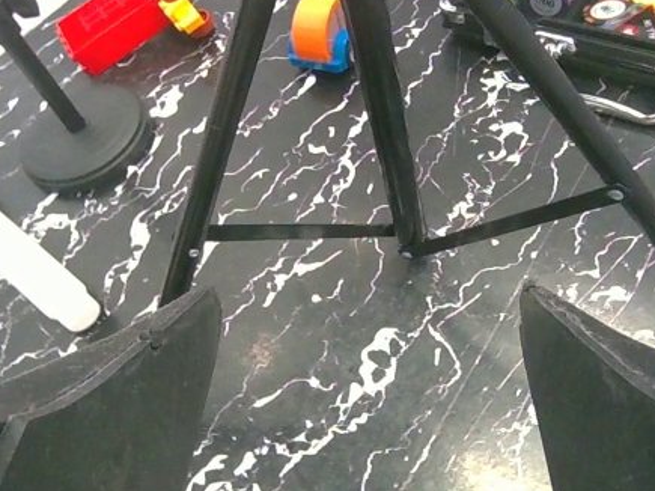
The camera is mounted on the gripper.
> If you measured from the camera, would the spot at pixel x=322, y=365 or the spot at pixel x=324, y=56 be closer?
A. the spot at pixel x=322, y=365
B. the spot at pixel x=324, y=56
A. the spot at pixel x=322, y=365
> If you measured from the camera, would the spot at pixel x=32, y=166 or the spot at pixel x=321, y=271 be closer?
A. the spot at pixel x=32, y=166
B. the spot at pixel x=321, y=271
B. the spot at pixel x=321, y=271
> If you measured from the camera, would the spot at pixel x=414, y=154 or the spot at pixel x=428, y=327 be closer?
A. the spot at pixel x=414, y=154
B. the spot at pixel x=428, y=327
B. the spot at pixel x=428, y=327
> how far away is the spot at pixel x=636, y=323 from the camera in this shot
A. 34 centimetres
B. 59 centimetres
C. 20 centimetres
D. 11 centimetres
A. 34 centimetres
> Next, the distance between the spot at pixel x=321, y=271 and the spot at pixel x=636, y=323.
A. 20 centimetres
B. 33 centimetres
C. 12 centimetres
A. 20 centimetres
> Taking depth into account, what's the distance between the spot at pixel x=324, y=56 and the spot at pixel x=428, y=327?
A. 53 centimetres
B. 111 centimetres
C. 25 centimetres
C. 25 centimetres
